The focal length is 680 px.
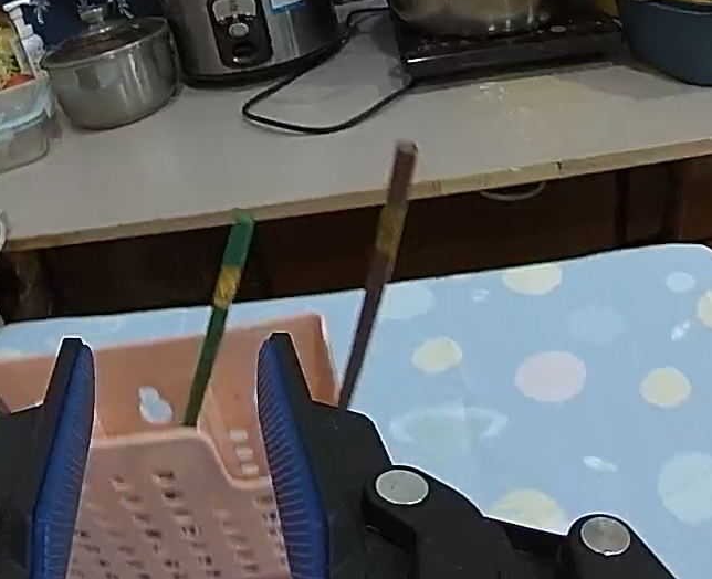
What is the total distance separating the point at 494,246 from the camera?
779mm

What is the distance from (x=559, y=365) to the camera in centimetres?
45.3

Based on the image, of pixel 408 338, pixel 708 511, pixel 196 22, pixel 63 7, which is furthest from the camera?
pixel 63 7

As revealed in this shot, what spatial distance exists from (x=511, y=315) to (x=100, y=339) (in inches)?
13.26

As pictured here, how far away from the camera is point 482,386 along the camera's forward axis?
1.484 feet

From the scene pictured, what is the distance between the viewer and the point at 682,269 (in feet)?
1.658

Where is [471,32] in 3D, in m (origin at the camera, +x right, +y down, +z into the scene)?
(0.148, -0.294, 0.767)

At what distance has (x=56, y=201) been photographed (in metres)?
0.706

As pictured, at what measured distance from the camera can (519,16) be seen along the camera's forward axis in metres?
0.749

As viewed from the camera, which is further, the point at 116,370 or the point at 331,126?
the point at 331,126

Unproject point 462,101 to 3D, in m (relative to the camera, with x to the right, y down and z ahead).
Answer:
(0.126, -0.206, 0.750)

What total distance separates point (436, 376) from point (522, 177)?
23.9 centimetres

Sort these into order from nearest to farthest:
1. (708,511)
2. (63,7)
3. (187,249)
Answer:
(708,511)
(187,249)
(63,7)

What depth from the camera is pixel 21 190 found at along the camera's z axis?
74.8 cm

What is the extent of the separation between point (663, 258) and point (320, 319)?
345mm

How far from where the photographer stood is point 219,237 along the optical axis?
0.716m

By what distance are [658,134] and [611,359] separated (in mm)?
286

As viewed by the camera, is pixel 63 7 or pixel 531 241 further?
pixel 63 7

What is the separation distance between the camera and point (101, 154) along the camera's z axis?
2.599ft

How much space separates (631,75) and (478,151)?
254 mm

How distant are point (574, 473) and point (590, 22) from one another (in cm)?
59.0

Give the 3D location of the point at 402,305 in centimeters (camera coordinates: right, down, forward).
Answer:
(3.7, 1.3, 53.4)

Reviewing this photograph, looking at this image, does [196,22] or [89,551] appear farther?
[196,22]
